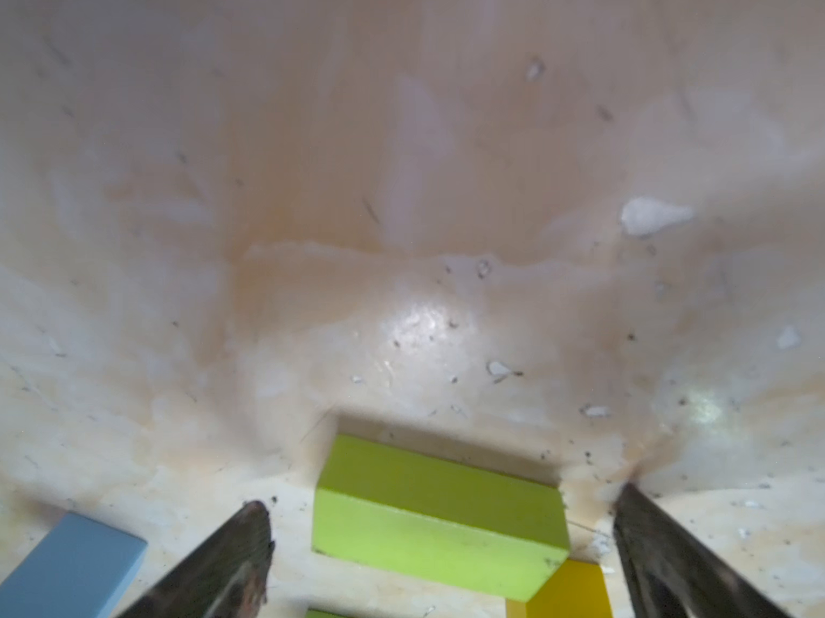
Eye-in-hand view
[request] What lateral offset separates the lime brick at 437,520 from the gripper's fingertips?
[reply] 0.002 m left
